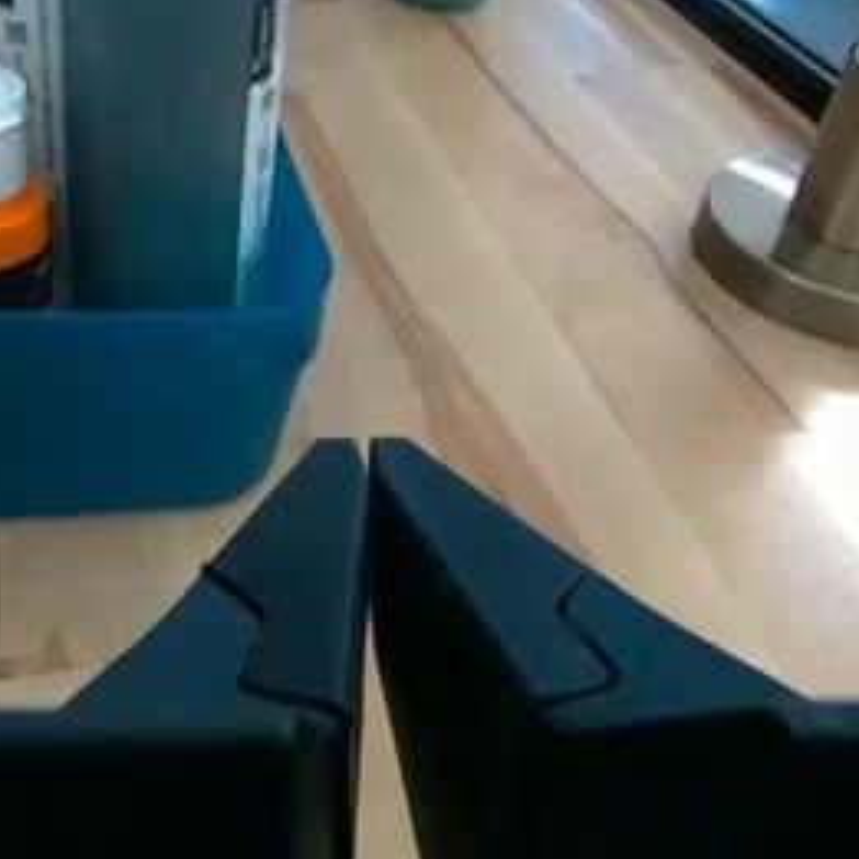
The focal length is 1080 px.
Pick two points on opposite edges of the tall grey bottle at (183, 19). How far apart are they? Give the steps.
True size ~ 4.6 cm
Edges: (64, 19), (284, 19)
Size in the image = 284 - 64 = 220 px
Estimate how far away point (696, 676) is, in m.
0.061
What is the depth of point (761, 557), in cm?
27.2
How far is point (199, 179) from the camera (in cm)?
23.5
